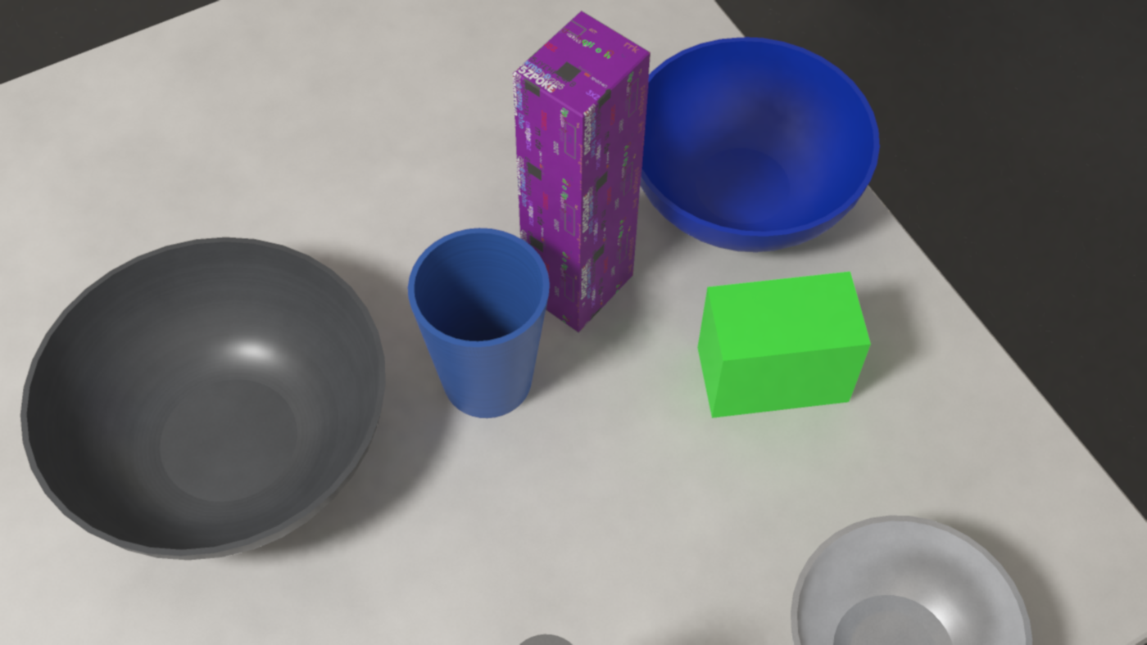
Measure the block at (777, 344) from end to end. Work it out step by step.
Actual span ≈ 9.0 cm
Opposite edges: (699, 353), (867, 334)
Span in pixels = sqrt((867 - 699)^2 + (353 - 334)^2) = 169 px
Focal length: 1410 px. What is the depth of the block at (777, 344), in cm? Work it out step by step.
Distance = focal length * actual span / span in pixels = 1410 * 9.0 / 169 = 75.1 cm
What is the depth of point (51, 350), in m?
0.697
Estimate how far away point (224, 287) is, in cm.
74.3
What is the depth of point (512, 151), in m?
0.834
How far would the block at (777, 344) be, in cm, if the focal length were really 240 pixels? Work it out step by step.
Distance = focal length * actual span / span in pixels = 240 * 9.0 / 169 = 12.8 cm
